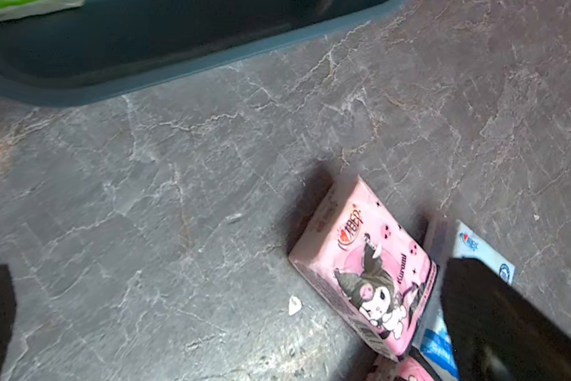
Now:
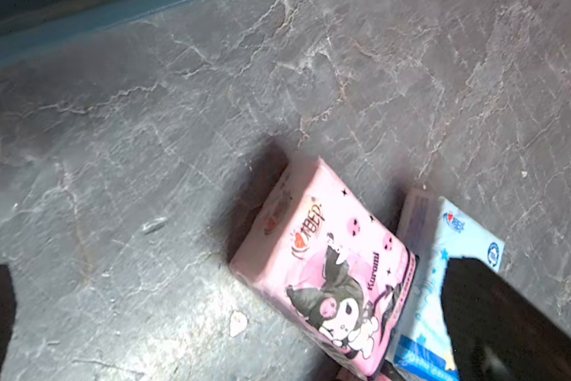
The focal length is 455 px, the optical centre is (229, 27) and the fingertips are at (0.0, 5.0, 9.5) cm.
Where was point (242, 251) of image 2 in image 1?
[298, 245]
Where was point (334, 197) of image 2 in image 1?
[370, 207]
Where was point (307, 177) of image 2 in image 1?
[349, 189]
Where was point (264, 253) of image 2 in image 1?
[317, 244]
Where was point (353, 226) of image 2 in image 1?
[385, 230]
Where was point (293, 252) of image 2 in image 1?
[339, 244]
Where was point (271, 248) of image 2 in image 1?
[322, 240]
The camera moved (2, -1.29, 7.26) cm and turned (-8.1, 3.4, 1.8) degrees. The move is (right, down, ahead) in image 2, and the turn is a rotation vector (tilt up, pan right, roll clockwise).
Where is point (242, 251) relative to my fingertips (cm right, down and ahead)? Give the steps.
Match in image 1: (298, 245)
Lens distortion: small
Without the rotation = (298, 245) rotated by (8.1, -3.4, -1.8) degrees = (273, 168)
Shift in y = 168 - 251 = -83 px
Pixels from centre = 168 - 27 = 141 px
Depth = (focal length * move down - pixels from centre * move ahead) / shift = (455 * (-1.29) - 141 * 7.26) / (-83) = (-586.95 - 1023.66) / (-83) = -1610.61 / (-83) = 19.4 cm
Right of the camera ~ 0.5 cm
Down from the camera ~ 9.0 cm
From the fingertips = (right, down, depth) - fingertips = (0.5, 9.0, 19.4) - (0.0, 5.0, 9.5) = (0.5, 4.0, 9.9) cm
Between the fingers? no
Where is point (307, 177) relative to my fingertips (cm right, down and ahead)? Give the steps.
Match in image 1: (349, 189)
Lens distortion: small
Without the rotation = (349, 189) rotated by (8.1, -3.4, -1.8) degrees = (320, 115)
Shift in y = 115 - 177 = -62 px
Pixels from centre = 115 - 27 = 88 px
Depth = (focal length * move down - pixels from centre * move ahead) / shift = (455 * (-1.29) - 88 * 7.26) / (-62) = (-586.95 - 638.88) / (-62) = -1225.83 / (-62) = 19.8 cm
Right of the camera ~ 3.4 cm
Down from the camera ~ 6.1 cm
From the fingertips = (right, down, depth) - fingertips = (3.4, 6.1, 19.8) - (0.0, 5.0, 9.5) = (3.4, 1.1, 10.3) cm
Between the fingers? no
